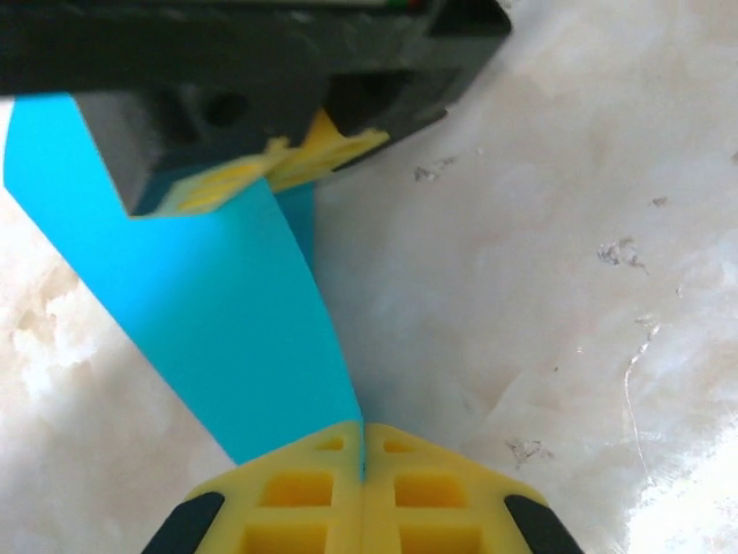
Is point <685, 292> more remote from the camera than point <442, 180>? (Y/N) N.
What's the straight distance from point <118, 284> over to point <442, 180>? ~119 millimetres.
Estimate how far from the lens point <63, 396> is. ~173 millimetres.
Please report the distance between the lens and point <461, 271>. ~127 millimetres.
